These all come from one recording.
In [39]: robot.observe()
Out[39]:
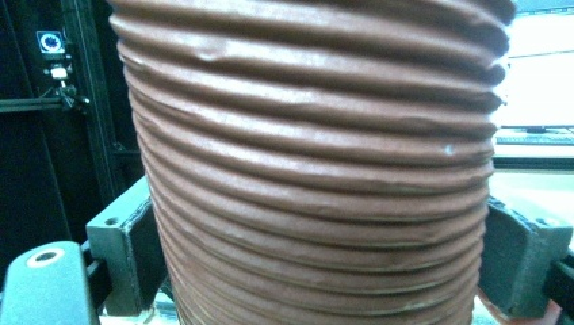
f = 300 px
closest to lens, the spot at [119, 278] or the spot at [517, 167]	spot at [119, 278]
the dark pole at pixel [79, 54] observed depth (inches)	43.4
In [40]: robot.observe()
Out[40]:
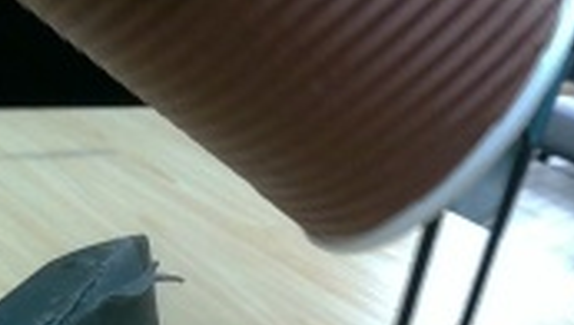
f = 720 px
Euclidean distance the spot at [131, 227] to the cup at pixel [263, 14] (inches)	12.0
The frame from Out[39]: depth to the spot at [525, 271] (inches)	2.6
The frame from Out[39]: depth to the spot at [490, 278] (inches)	2.9
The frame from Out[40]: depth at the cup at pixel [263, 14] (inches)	4.7
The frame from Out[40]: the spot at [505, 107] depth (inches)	5.0
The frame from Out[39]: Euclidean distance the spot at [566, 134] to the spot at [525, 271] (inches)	70.1
